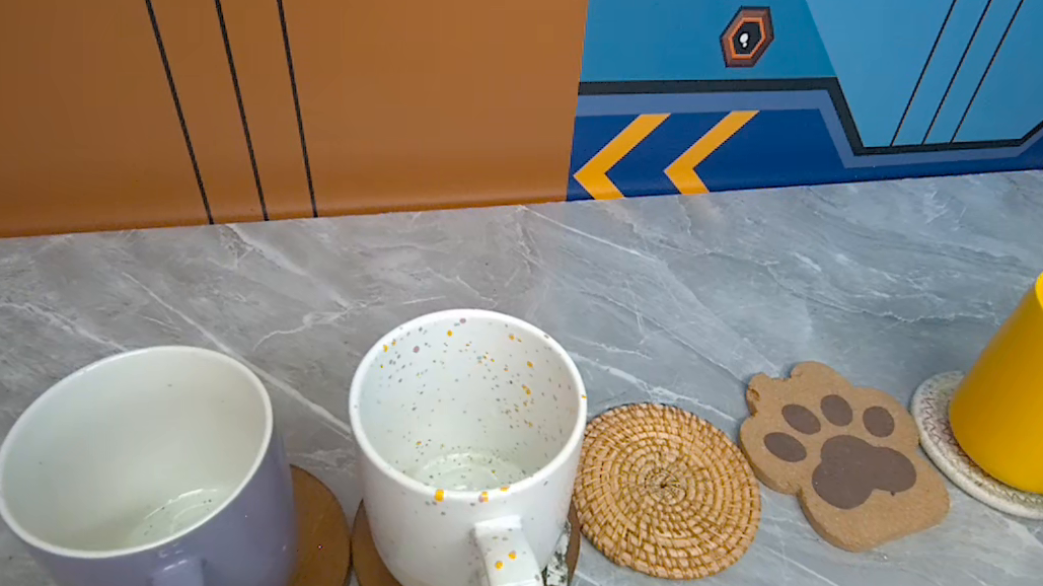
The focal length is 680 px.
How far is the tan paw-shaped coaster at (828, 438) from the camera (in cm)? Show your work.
True size ≈ 11.6 cm
Edge pixels: (794, 368), (881, 544)
Size in the image = √((881 − 794)² + (544 − 368)²) = 196 px
Depth = focal length × true size / size in the image = 680 × 11.6 / 196 = 40.2 cm
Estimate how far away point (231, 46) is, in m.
0.434
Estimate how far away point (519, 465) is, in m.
0.345
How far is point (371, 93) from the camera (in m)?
0.479
